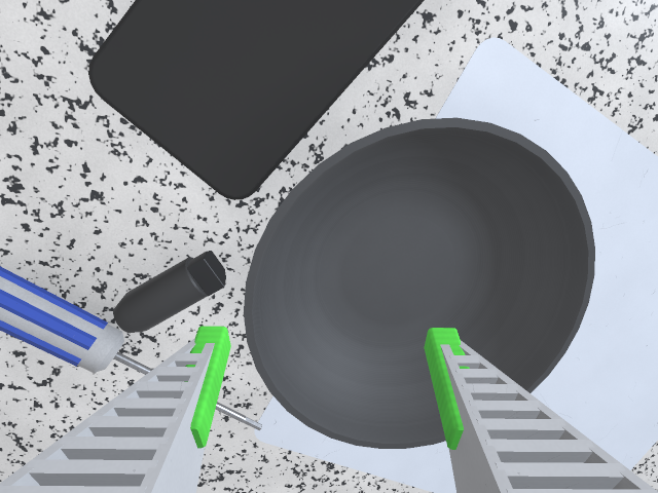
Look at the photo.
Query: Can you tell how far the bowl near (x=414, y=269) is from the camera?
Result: 0.189 m
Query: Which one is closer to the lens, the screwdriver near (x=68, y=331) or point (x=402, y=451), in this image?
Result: the screwdriver near (x=68, y=331)
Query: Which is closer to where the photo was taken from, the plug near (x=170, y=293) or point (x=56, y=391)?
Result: the plug near (x=170, y=293)
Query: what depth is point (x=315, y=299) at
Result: 0.183 m
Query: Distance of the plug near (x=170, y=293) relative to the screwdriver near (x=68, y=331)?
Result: 0.043 m
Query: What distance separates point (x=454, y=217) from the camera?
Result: 0.183 m
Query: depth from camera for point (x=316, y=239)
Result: 0.172 m
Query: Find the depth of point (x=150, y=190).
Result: 0.163 m
